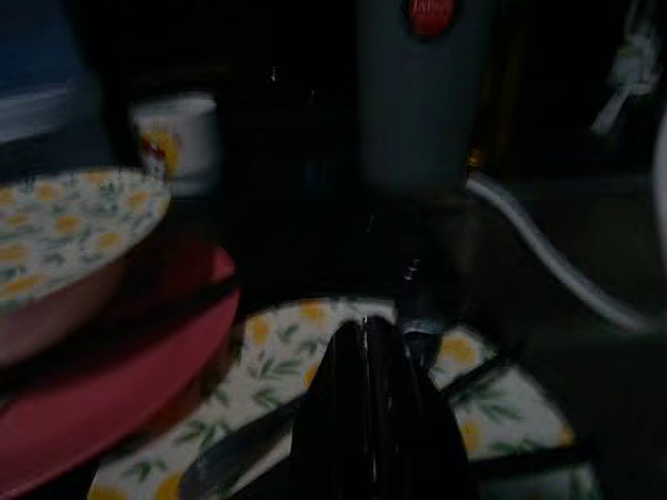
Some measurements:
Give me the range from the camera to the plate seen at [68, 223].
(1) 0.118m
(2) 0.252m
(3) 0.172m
2
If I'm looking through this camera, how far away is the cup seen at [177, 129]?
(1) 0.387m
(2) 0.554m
1
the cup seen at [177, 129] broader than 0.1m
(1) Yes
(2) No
2
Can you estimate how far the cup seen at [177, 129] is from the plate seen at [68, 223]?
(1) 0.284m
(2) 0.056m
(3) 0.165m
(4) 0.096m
3
